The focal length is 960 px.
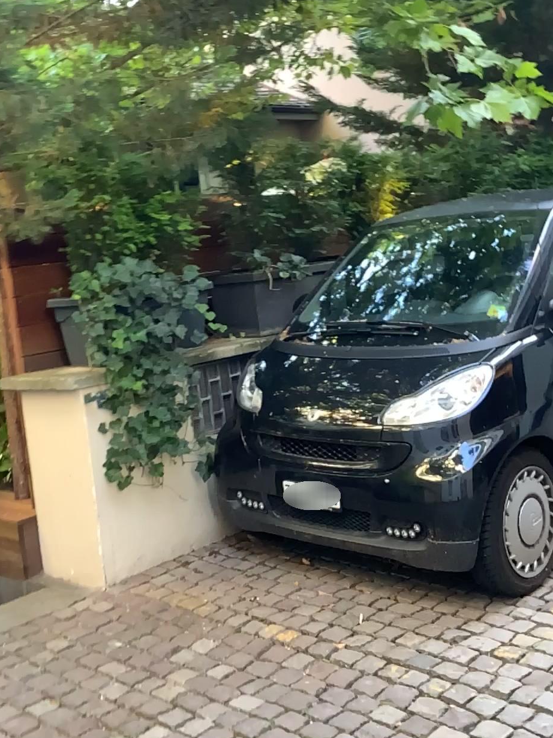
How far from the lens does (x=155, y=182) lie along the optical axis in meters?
4.60

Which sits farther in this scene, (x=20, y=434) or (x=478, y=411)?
(x=20, y=434)

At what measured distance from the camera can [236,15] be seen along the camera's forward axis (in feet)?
14.0

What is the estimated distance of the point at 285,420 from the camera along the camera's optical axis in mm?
4050

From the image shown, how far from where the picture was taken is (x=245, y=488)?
439 cm

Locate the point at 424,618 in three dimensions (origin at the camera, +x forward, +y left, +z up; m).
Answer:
(3.63, -0.53, -0.90)

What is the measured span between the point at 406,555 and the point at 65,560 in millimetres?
1585

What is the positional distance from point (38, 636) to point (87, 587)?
51 cm

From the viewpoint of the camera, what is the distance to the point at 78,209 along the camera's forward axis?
4337 mm

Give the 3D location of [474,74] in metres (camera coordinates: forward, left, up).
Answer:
(4.61, -0.96, 1.42)

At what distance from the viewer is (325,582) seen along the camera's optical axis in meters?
4.03

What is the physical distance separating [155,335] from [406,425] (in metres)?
1.30

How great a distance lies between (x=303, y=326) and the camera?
15.2 ft

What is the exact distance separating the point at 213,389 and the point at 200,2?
1848mm

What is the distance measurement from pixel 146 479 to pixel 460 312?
62.2 inches

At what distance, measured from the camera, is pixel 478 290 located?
430cm

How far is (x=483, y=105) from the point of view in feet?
14.9

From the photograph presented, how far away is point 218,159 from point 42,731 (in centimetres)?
276

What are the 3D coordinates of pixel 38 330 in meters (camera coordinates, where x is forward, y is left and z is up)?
(4.64, 1.16, 0.18)
